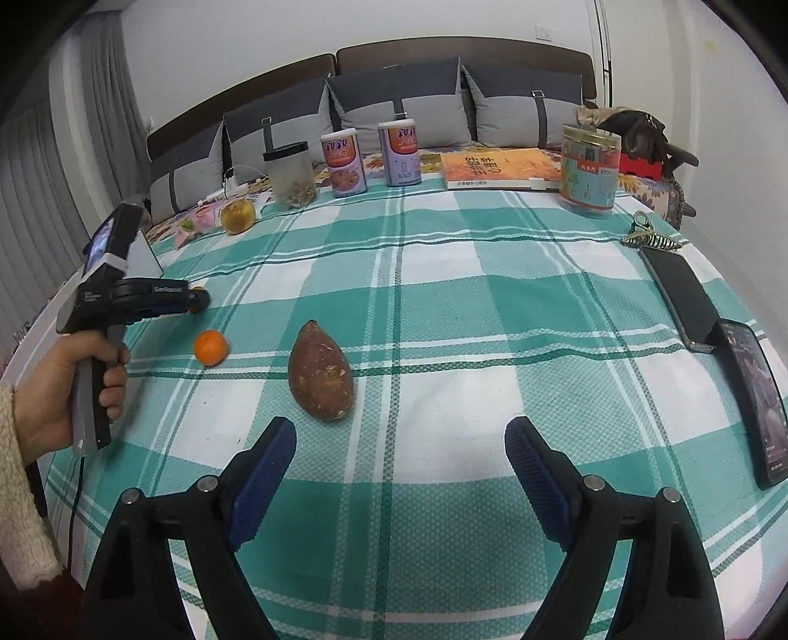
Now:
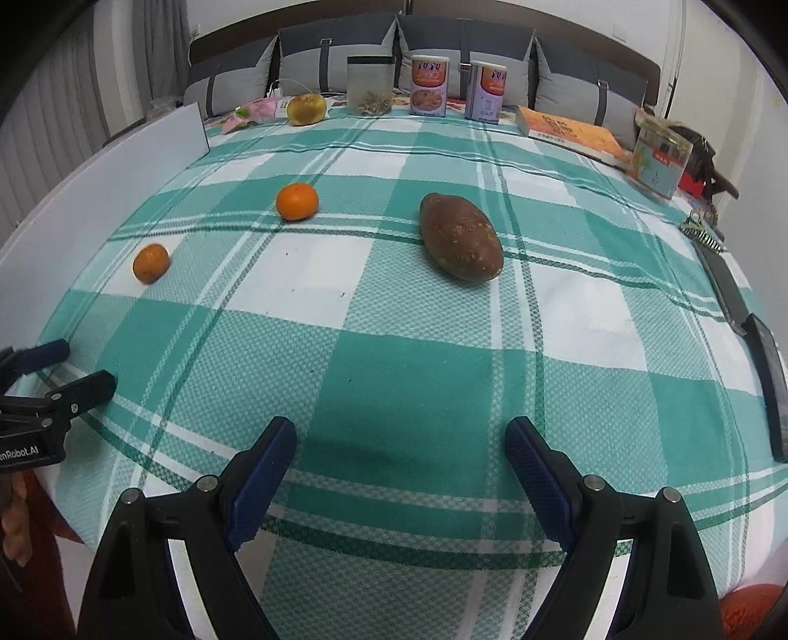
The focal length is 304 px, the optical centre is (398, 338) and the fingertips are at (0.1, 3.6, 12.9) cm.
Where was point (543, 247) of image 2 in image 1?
[424, 349]
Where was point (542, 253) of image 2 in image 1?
[420, 357]
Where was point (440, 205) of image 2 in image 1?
[297, 349]
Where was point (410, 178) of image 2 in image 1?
[309, 294]
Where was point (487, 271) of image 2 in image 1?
[331, 414]
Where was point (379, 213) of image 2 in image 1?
[274, 348]
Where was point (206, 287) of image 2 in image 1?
[156, 434]
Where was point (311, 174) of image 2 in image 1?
[230, 305]
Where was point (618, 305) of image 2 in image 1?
[507, 397]
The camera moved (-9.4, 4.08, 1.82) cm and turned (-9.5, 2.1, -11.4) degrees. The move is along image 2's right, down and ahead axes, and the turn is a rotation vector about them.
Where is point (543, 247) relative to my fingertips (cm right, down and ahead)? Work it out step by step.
Match in image 1: (424, 349)
Lens distortion: too large to triangulate
Depth by eye ≈ 19.5 cm
Right of the camera ≈ 10.5 cm
Down from the camera ≈ -6.5 cm
From the fingertips = (right, down, depth) - fingertips = (10.5, -6.5, 19.5) - (0.1, 3.6, 12.9) = (10.4, -10.1, 6.6) cm
Would closing now pinch that exact spot? no
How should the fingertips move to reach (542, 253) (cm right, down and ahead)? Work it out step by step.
Match in image 1: (420, 357)
Lens distortion: too large to triangulate
Depth by eye ≈ 19.2 cm
Right of the camera ≈ 10.2 cm
Down from the camera ≈ -6.0 cm
From the fingertips = (right, down, depth) - fingertips = (10.2, -6.0, 19.2) - (0.1, 3.6, 12.9) = (10.1, -9.6, 6.3) cm
Would closing now pinch that exact spot? no
